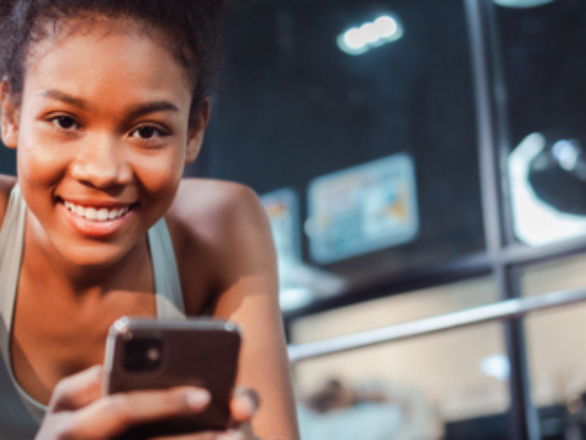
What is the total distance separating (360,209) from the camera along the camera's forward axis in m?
3.82

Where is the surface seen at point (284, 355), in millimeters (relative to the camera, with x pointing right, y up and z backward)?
(-8, -115, -849)

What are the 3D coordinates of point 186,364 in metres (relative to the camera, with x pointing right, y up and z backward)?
(-0.06, -0.08, -0.55)

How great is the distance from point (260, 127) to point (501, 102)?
125 cm

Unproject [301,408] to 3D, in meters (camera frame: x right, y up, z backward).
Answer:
(0.03, -0.66, -3.49)

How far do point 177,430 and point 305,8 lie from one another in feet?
10.8

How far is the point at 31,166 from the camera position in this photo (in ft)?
2.49

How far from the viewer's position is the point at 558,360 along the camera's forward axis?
11.1ft

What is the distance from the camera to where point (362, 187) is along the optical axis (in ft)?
12.6

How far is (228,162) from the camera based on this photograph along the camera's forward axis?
3543mm

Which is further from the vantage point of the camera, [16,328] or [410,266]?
[410,266]

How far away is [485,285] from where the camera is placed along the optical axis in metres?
3.42

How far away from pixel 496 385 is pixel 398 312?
44cm

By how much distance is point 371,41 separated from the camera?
12.4 ft

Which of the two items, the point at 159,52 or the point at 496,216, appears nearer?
the point at 159,52

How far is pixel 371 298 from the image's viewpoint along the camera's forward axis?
2.82 m

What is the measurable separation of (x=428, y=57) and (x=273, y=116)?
61 centimetres

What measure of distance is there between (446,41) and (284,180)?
769 millimetres

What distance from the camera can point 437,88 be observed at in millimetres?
3616

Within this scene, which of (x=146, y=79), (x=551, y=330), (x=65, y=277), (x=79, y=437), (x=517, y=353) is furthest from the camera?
(x=551, y=330)

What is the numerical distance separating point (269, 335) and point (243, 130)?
2852mm

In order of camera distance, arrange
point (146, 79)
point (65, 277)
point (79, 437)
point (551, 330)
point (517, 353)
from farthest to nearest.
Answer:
point (551, 330) > point (517, 353) > point (65, 277) > point (146, 79) > point (79, 437)

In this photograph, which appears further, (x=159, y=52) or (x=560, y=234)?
(x=560, y=234)
